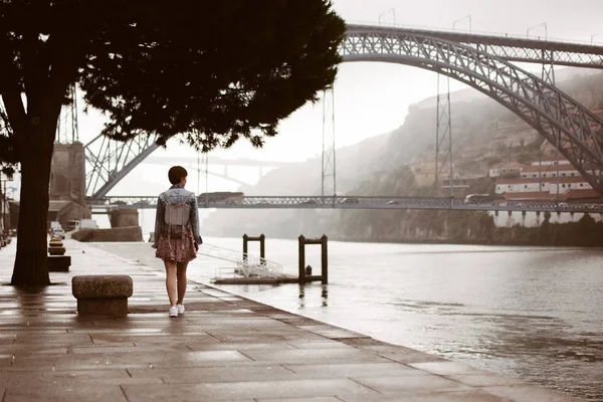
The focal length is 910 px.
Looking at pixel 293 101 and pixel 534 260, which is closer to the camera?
pixel 293 101

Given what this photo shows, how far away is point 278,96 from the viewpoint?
1524 cm

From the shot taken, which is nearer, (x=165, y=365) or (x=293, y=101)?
(x=165, y=365)

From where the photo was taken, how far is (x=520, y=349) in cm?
1590

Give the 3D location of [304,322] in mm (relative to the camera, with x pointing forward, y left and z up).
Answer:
(9961, -27, -1320)

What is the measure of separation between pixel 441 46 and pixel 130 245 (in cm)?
3804

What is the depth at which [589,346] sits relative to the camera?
16.9 metres

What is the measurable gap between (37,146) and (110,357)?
28.3ft

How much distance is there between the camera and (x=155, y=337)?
840 centimetres

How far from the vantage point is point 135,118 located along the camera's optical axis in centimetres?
1606

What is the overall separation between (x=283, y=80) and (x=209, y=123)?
1.57 m

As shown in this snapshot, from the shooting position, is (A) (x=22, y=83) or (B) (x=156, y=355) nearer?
(B) (x=156, y=355)

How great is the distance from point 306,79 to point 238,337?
754 cm

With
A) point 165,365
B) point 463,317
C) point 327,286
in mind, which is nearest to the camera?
point 165,365

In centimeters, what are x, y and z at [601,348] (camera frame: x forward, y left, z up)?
(1662, -546, -268)

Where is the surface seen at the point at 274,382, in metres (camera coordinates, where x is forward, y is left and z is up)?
(5.95, 0.17, -1.18)

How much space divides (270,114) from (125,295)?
19.3 feet

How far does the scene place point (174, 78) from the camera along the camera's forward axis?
49.2ft

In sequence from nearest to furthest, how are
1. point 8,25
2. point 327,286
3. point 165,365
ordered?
1. point 165,365
2. point 8,25
3. point 327,286

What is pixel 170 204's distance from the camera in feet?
32.6

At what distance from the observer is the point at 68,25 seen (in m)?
13.9

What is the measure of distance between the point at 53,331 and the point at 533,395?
494 cm

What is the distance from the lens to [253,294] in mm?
29266
